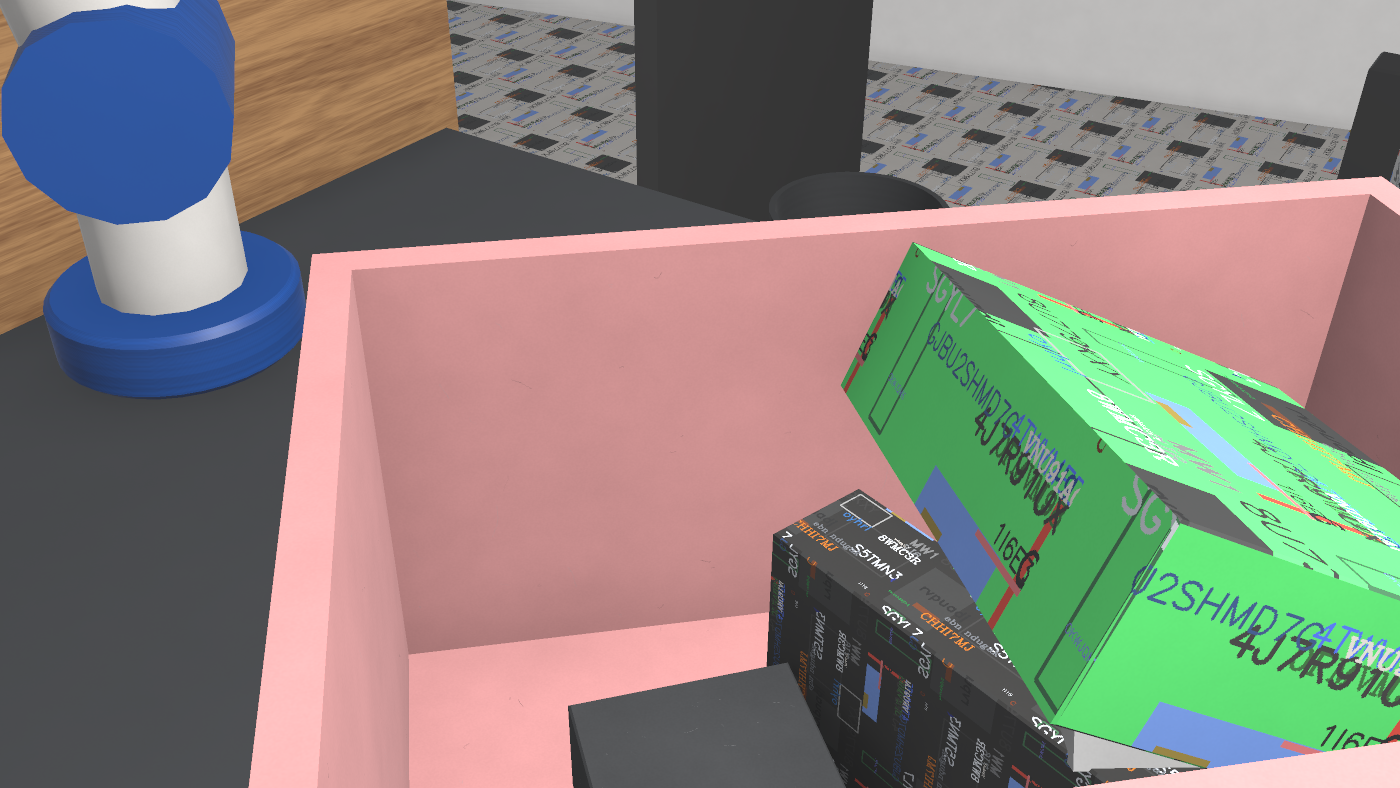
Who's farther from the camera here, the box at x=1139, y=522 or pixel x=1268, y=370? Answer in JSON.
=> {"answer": "pixel x=1268, y=370"}
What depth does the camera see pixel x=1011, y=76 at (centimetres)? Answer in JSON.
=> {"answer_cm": 356.6}
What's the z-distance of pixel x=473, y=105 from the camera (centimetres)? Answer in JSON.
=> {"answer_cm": 339.6}
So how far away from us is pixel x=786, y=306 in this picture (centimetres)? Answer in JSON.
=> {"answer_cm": 46.9}
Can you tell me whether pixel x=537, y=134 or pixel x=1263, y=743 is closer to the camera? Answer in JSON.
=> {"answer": "pixel x=1263, y=743"}
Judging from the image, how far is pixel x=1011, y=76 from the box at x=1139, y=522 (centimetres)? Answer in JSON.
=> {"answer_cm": 344.8}
